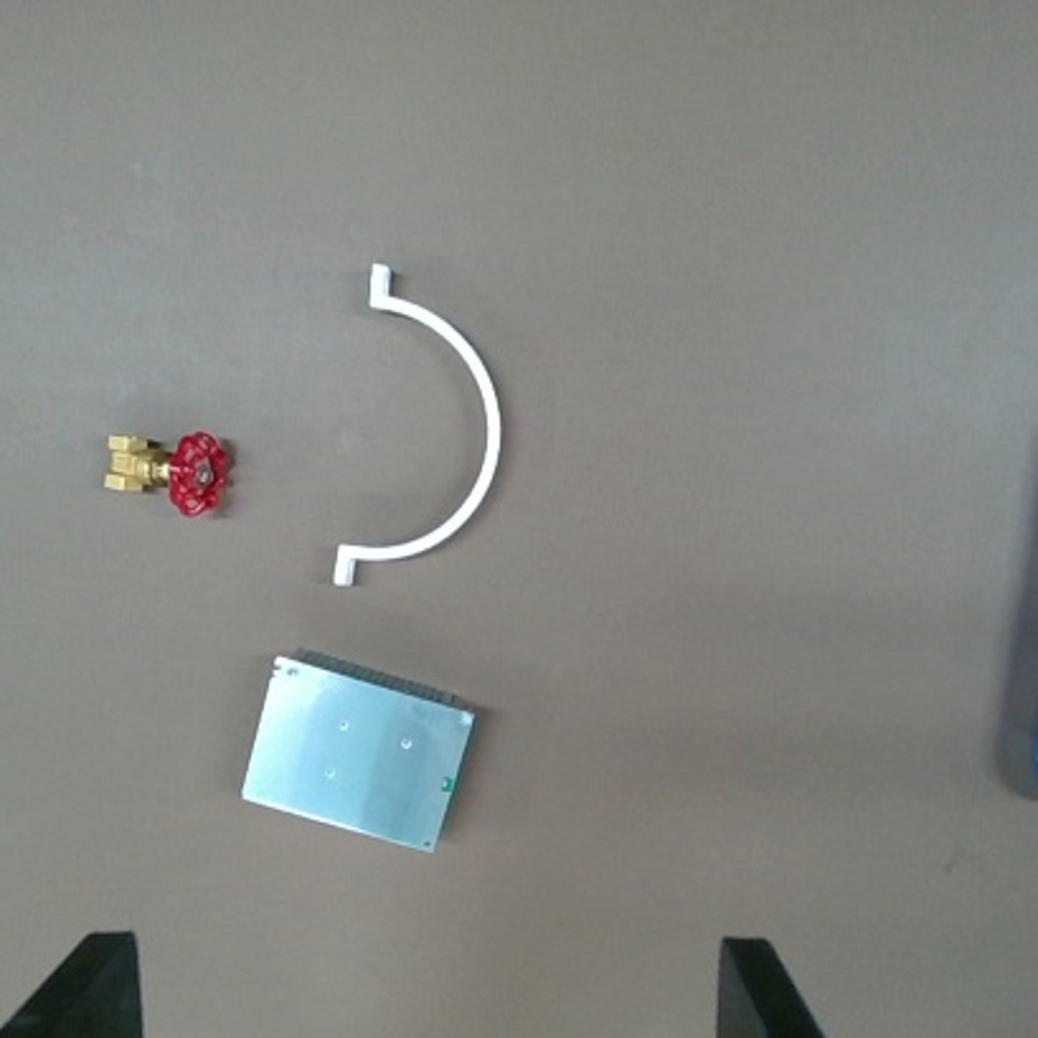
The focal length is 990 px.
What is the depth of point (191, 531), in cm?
64.5
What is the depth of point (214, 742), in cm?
66.9
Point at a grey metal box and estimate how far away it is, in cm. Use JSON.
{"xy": [361, 747], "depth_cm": 62.9}
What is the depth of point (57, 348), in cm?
62.6
